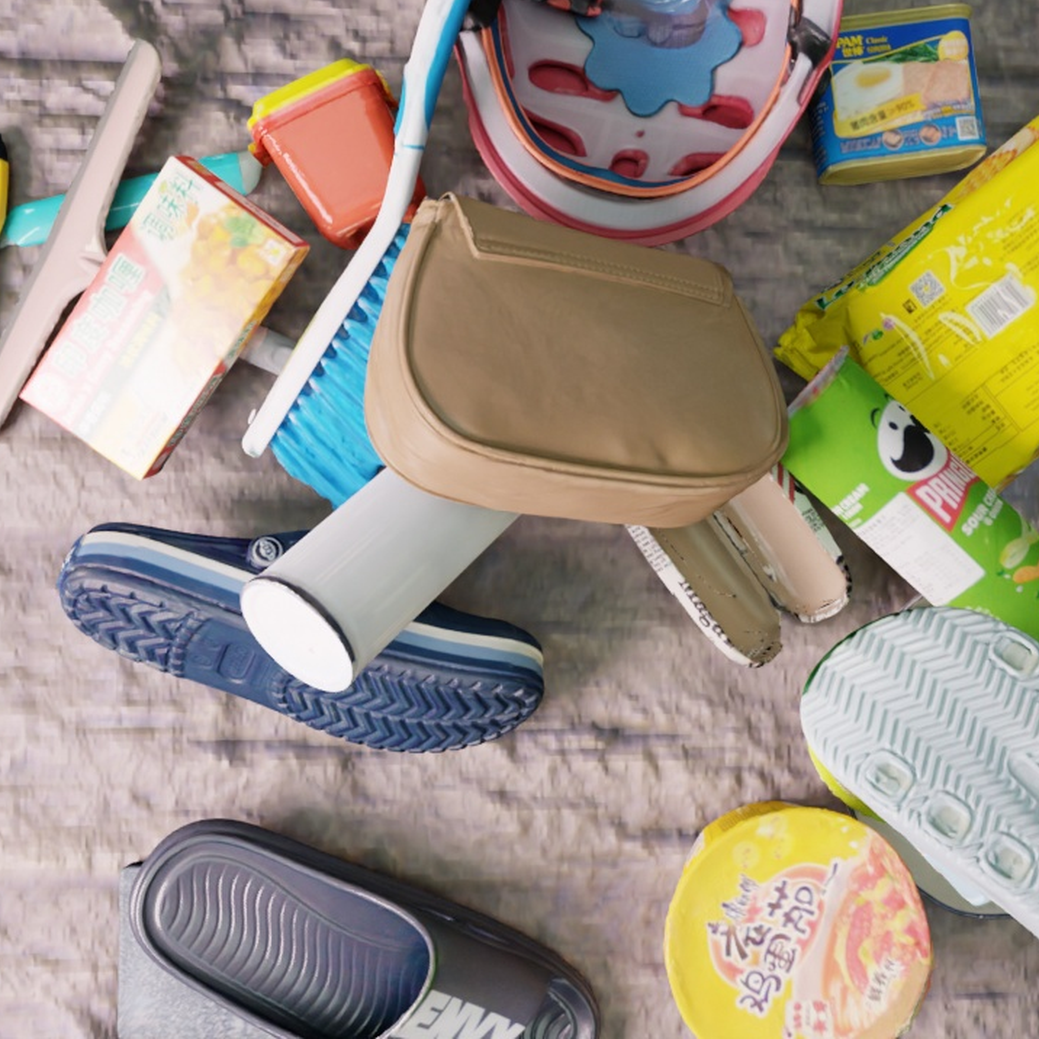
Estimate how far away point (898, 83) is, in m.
0.744
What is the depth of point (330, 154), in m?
0.687
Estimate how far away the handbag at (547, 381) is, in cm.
65.5
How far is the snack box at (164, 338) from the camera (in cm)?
70.0
